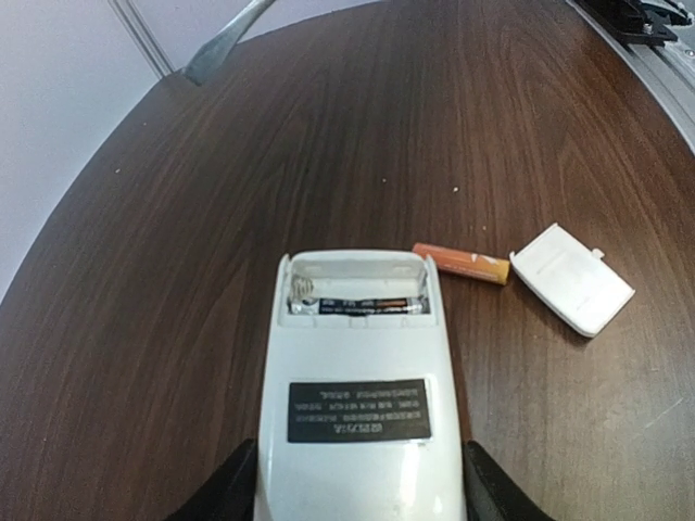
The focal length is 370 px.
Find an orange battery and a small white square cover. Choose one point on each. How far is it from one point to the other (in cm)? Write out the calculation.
Orange battery: pixel (462, 263), depth ≈ 14.9 cm
Small white square cover: pixel (570, 277), depth ≈ 13.5 cm
Gap in the image plane ≈ 4.5 cm
Depth gap = 14.9 − 13.5 = 1.4 cm
Straight-line distance = √(gap in the image plane² + depth gap²) = √(4.5² + 1.4²) = 4.7 cm
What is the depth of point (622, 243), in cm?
13.7
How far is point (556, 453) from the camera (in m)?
0.103
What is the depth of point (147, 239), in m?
0.253
